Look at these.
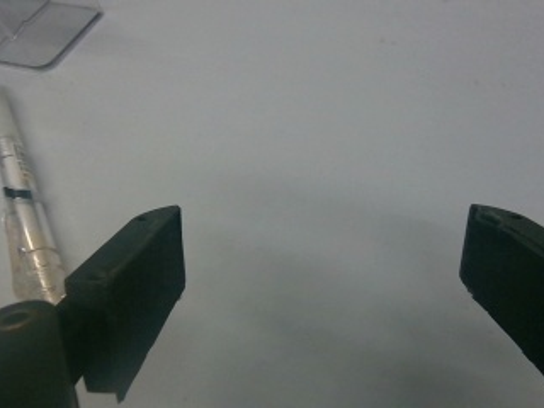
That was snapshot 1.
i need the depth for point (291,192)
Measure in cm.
Close to 14.9 cm.

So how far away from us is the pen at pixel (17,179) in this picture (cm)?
Close to 15.6 cm.

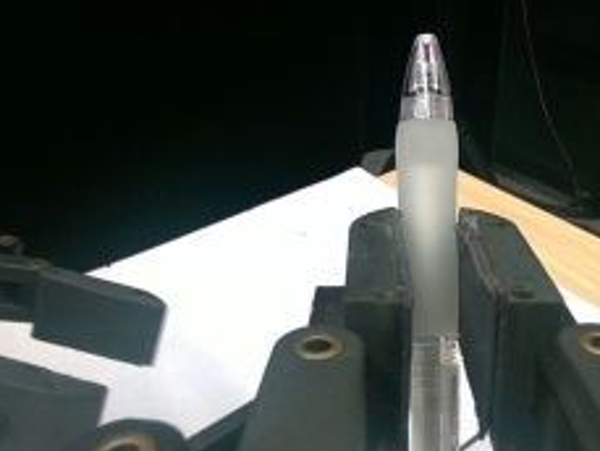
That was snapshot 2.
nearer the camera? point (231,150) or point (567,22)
Point (231,150) sits closer.

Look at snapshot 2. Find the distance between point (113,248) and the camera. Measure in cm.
Its depth is about 106.1 cm.

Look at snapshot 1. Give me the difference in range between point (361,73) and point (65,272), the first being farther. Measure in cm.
4.2 cm.

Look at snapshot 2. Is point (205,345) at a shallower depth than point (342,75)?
Yes.

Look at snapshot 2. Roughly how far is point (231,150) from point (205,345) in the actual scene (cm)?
I'd say 78.1 cm.

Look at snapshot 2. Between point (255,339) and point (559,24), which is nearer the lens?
Going with point (255,339).

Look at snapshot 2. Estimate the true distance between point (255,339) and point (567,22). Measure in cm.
Close to 132.3 cm.

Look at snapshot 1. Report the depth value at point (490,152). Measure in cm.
About 14.9 cm.

